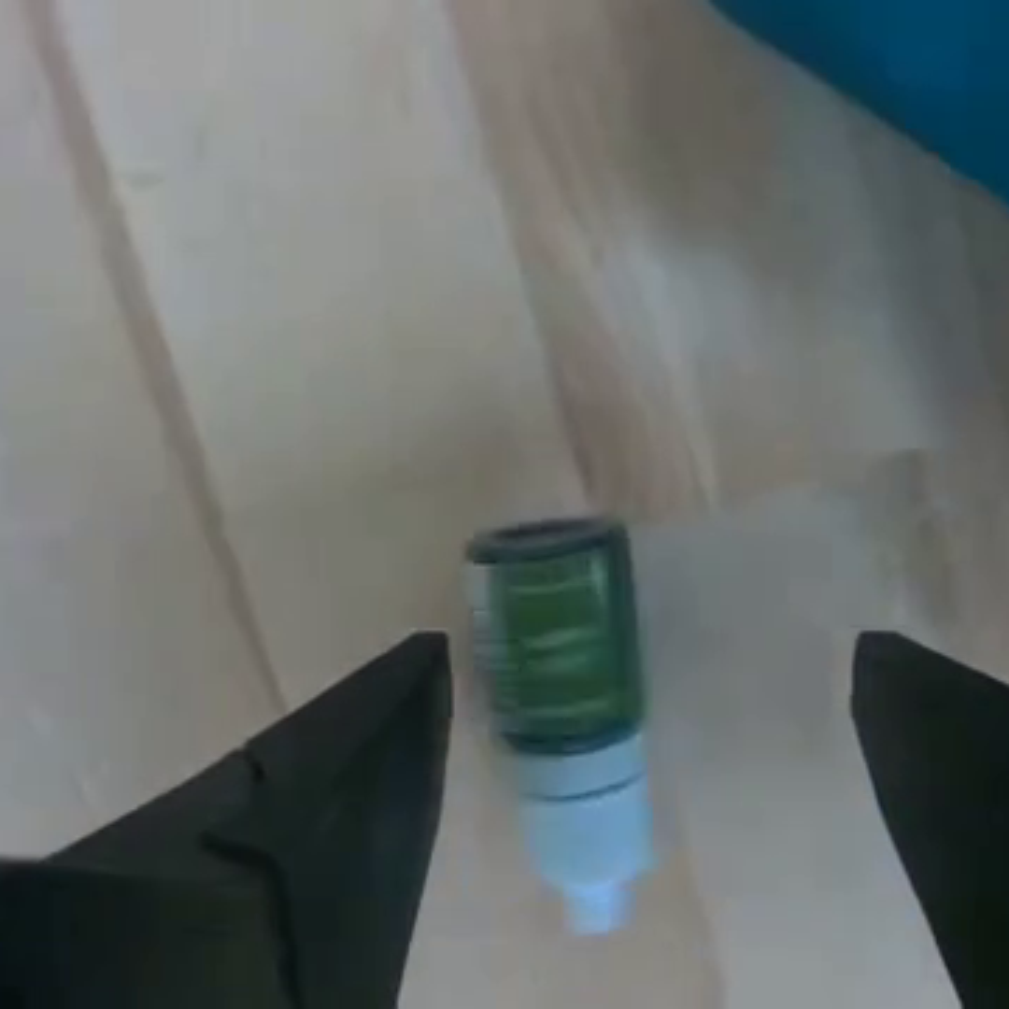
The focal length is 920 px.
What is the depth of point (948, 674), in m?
0.091
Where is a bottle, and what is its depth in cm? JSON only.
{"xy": [553, 612], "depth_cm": 9.8}
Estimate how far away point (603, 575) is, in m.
0.100
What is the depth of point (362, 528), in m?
0.114
